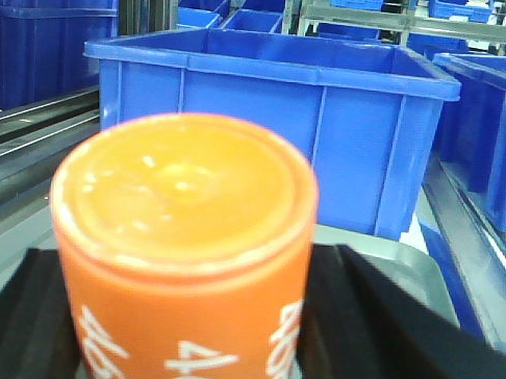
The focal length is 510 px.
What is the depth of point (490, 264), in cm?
45.3
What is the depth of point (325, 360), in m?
0.083
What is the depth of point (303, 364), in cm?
10.0
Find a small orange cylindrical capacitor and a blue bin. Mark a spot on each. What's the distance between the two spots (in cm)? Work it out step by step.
Small orange cylindrical capacitor: pixel (183, 221), depth ≈ 8.0 cm
Blue bin: pixel (269, 110), depth ≈ 50.2 cm
Offset across the image ≈ 9.5 cm
Depth offset = 50.2 - 8.0 = 42.2 cm
Total distance = sqrt(offset across the image^2 + depth offset^2) = sqrt(9.5^2 + 42.2^2) = 43.3 cm
